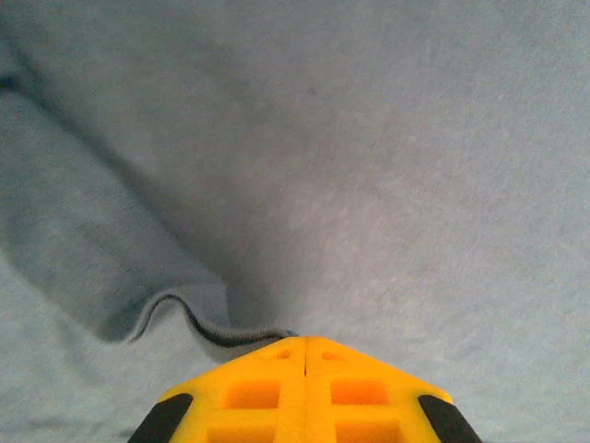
As for the spot at pixel x=291, y=402 and the spot at pixel x=485, y=64, the farther away is the spot at pixel x=485, y=64.
The picture puts the curled hem near x=198, y=323 at a depth of 12.5 cm.
Of the spot at pixel x=76, y=194 and the spot at pixel x=140, y=413, nearest the camera position is the spot at pixel x=76, y=194.
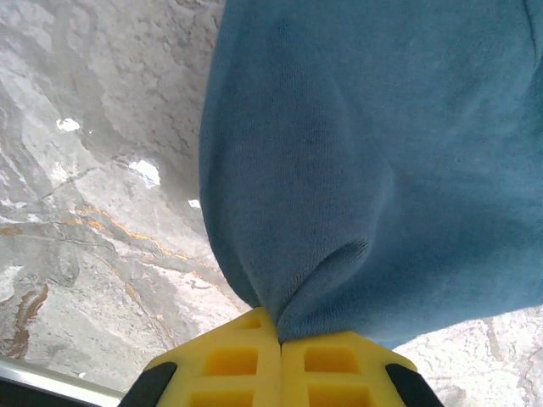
As for the cloth near x=373, y=170 and the spot at pixel x=526, y=257, the farther away is the spot at pixel x=526, y=257.
The picture puts the spot at pixel x=115, y=116 at a depth of 10.6 cm.
Of the spot at pixel x=265, y=160 and the spot at pixel x=519, y=237, nearest the camera position is the spot at pixel x=265, y=160.
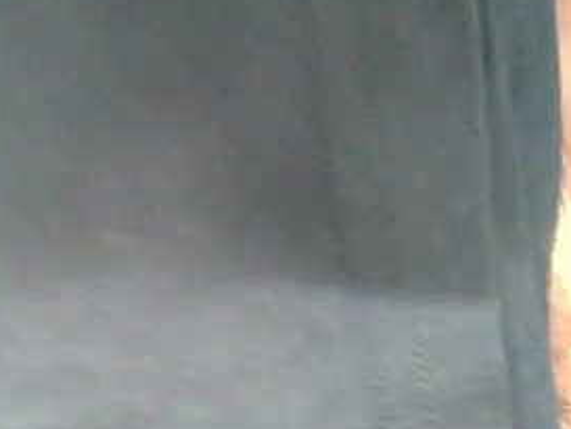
As for the spot at pixel x=63, y=155 and the stitched hem near x=521, y=381, the farther away is the stitched hem near x=521, y=381.
The picture puts the spot at pixel x=272, y=411 at a depth of 13.7 cm.
Of the spot at pixel x=21, y=13 and the spot at pixel x=105, y=287, nearest the camera position is the spot at pixel x=21, y=13.
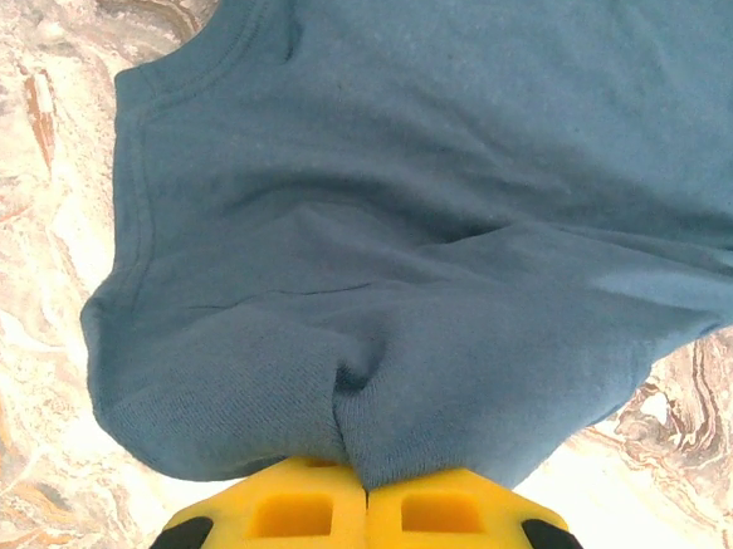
The picture puts the dark teal t-shirt near x=429, y=233 at a depth of 26.7 cm.
Of the spot at pixel x=679, y=511 and the spot at pixel x=508, y=72, nearest the camera position is the spot at pixel x=508, y=72.
